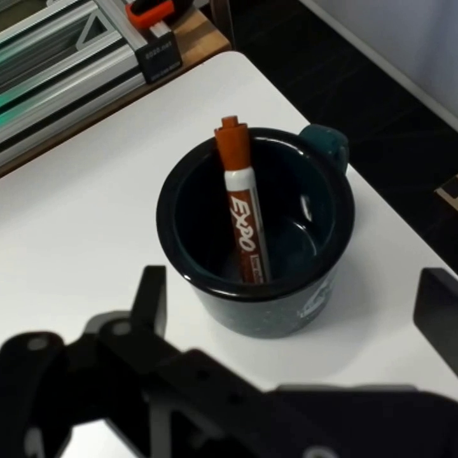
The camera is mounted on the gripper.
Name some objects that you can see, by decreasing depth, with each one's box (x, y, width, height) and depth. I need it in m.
dark green mug: [156, 125, 198, 213], 0.285 m
brown expo marker: [214, 116, 56, 168], 0.251 m

